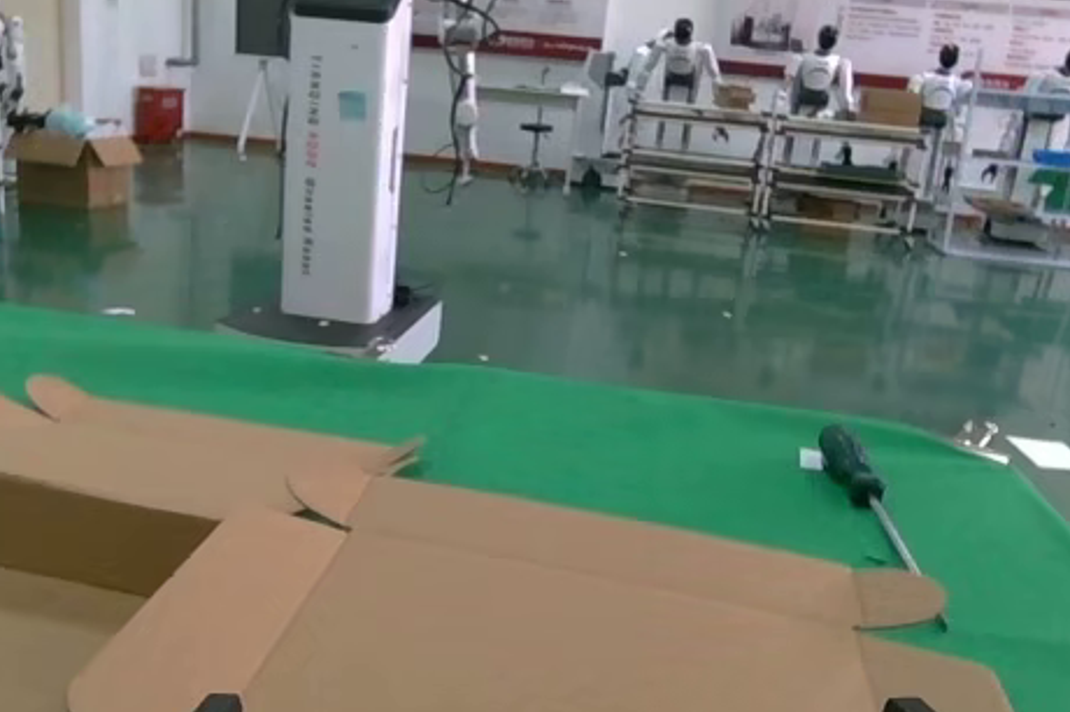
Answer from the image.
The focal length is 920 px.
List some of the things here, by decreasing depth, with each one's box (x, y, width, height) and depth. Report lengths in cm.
red box: [135, 86, 49, 58]; 669.6 cm
black stool: [512, 114, 42, 74]; 651.4 cm
metal rack: [619, 100, 151, 119]; 621.9 cm
brown cardboard box: [714, 81, 42, 31]; 604.7 cm
white robot: [630, 19, 91, 132]; 601.7 cm
brown cardboard box: [858, 88, 63, 40]; 577.5 cm
white robot: [784, 26, 72, 137]; 574.6 cm
metal rack: [758, 116, 172, 131]; 571.9 cm
brown cardboard box: [9, 130, 133, 77]; 508.3 cm
screwdriver: [819, 426, 104, 149]; 66.1 cm

